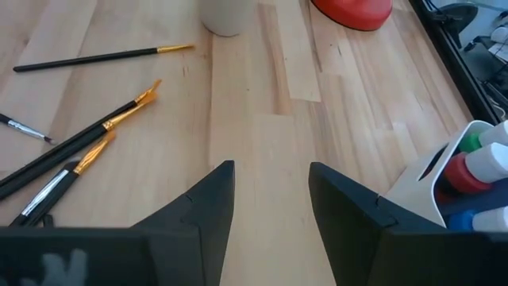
[request] What's the camera's distance to the silver ferrule located at (50, 186) in cm? Round it.
[reply] Approximately 20 cm.
[request] Which way is the gold ferrule located at (94, 152), left or right of the gripper jaws?
[reply] Hmm, left.
[request] Advance the TCP 17 cm along its approach direction: would it remain short of the gold ferrule located at (94, 152)?
[reply] no
[request] For the silver ferrule located at (50, 186), what's the left/right correction for the gripper in cm? Round it.
[reply] It's 17 cm to the left.
